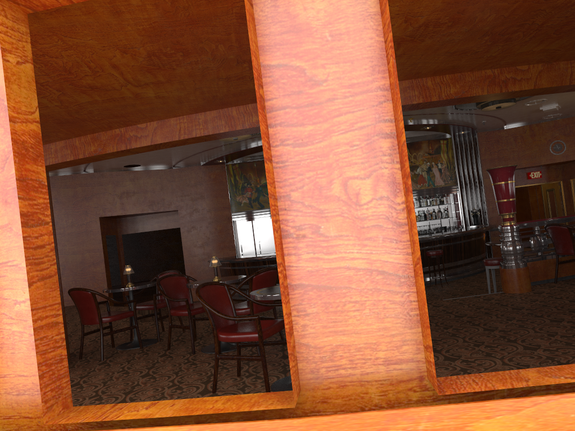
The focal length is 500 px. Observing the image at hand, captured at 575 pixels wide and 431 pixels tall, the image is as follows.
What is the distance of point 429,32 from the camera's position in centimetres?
306

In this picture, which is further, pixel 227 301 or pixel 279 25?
pixel 227 301

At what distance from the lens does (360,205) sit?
1645mm

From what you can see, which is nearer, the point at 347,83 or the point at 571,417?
the point at 571,417

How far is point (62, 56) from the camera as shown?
8.98ft

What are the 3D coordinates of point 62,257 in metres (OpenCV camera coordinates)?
(-5.43, 0.84, 11.98)

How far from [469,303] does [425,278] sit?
5.03m

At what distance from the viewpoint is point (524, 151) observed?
43.7 ft

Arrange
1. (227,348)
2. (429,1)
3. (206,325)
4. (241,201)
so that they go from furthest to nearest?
1. (241,201)
2. (206,325)
3. (227,348)
4. (429,1)

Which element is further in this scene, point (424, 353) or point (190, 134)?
point (190, 134)

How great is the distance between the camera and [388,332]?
163 cm

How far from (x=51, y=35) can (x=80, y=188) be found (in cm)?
1045

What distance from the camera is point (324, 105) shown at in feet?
5.44

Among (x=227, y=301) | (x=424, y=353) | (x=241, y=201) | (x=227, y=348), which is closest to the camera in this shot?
(x=424, y=353)

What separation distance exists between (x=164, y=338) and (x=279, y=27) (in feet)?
17.2

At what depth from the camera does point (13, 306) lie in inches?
72.4

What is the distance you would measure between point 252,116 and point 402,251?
2838 millimetres

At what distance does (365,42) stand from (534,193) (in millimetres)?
16352

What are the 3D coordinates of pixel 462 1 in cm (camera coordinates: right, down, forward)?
(94, -118, 266)

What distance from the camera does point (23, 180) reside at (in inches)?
66.4

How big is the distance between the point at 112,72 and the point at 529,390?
2784 mm

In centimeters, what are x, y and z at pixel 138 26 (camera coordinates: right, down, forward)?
(-74, -98, 248)

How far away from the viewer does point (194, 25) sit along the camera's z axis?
255 centimetres
